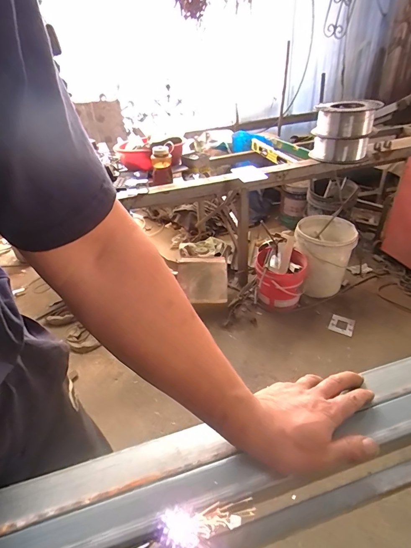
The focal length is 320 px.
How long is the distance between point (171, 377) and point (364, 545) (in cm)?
101.3

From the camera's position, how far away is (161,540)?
309 millimetres

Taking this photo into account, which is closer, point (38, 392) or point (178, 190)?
point (38, 392)

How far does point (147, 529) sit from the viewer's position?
31.2 centimetres

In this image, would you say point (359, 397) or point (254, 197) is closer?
point (359, 397)

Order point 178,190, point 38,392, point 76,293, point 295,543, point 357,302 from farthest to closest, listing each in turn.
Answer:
point 357,302
point 178,190
point 295,543
point 38,392
point 76,293

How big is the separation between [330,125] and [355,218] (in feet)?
3.534

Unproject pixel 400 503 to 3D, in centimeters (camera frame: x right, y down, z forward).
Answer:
(56.0, 66.0, 92.9)

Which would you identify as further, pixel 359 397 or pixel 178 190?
pixel 178 190

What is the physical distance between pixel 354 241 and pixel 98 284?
1.491 metres

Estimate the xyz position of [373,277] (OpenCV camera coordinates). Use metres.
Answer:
(0.926, 0.017, 1.790)

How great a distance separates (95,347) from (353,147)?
56.72 inches

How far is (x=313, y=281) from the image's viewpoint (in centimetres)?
166.2

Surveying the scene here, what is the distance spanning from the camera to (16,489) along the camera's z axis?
342mm

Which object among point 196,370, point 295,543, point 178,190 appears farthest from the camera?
point 178,190

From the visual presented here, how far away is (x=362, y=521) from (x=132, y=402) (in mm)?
892

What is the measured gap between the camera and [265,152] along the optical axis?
185.9 cm

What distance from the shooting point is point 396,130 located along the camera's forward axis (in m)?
2.066

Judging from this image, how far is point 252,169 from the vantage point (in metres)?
1.356

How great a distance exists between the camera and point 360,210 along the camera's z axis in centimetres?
216.8

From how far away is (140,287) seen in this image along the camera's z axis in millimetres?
280

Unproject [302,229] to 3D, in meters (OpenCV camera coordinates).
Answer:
(0.527, -0.244, 1.754)

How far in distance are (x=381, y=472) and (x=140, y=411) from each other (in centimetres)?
115.0
